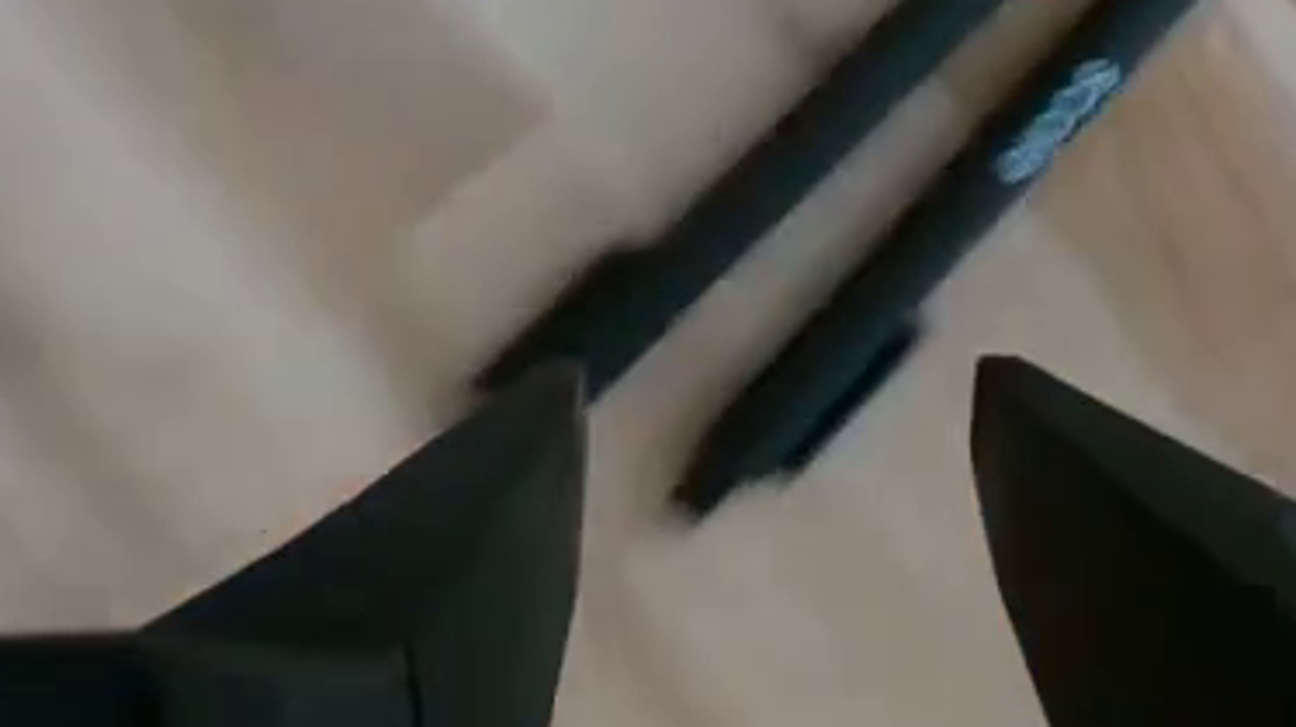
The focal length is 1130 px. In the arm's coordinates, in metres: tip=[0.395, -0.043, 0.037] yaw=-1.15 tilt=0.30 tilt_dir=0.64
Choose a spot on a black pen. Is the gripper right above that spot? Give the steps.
Black pen: at (854, 337)
Spot straight below the gripper: (782, 326)
Offset right in the picture ≈ 0.009 m
Offset up in the picture ≈ -0.001 m
Picture right, in the arm's axes = (cos(yaw), sin(yaw)) = (cos(-1.15), sin(-1.15)) = (0.408, -0.913)
Picture up, in the arm's axes = (-sin(yaw), cos(yaw)) = (0.913, 0.408)
Move = offset right * picture right + offset up * picture up = 0.009 * (0.408, -0.913) + (-0.001) * (0.913, 0.408) = (0.003, -0.009) m
Target = tip + move = (0.395, -0.043) + (0.003, -0.009) = (0.398, -0.052) m
Distance to move = sqrt(0.003^2 + (-0.009)^2) = 0.009 m
Lined up (within 0.02 m)? 0.009 < 0.02, so yes
